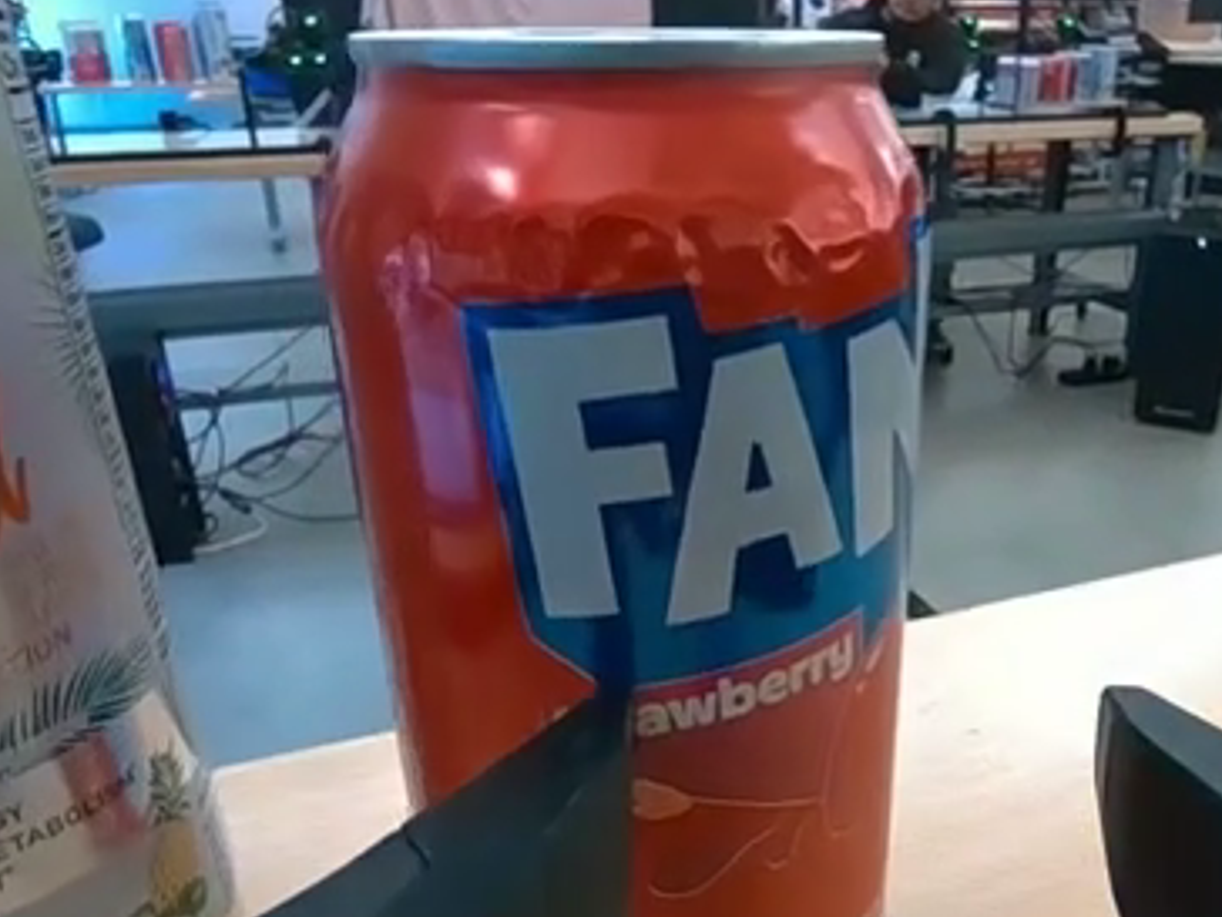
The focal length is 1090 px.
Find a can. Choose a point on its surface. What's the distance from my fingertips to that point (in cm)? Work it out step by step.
Where the fingertips would meet: pixel (863, 750), depth ≈ 11.0 cm
Can: pixel (626, 230), depth ≈ 9.2 cm
Ahead = object depth − fingertip depth = 9.2 − 11.0 = -1.8 cm
Right of the fingertips ≈ -2.2 cm
Down from the fingertips ≈ -4.7 cm
Total distance = √(ahead² + right² + down²) = √((-1.8)² + (-2.2)² + (-4.7)²) = 5.5 cm
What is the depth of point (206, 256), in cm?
305.5
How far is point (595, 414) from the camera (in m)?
0.097
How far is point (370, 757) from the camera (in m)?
0.204
